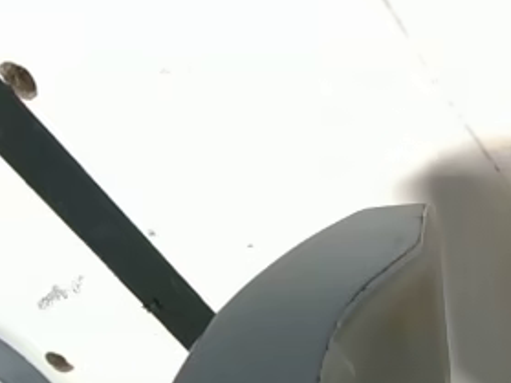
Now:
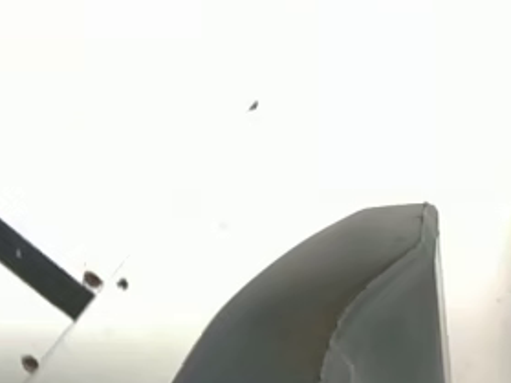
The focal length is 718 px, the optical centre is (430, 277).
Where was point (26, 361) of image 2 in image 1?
out of view
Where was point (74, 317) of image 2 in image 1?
out of view
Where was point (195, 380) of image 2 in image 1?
on the gripper
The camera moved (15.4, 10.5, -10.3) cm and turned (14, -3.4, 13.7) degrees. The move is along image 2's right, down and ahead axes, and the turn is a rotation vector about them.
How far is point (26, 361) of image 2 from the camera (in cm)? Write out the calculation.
Match in image 1: out of view, so can't triangulate
Depth by eye ≈ 32.9 cm
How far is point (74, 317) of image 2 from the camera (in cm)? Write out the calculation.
Match in image 1: out of view, so can't triangulate
Depth by eye ≈ 31.1 cm
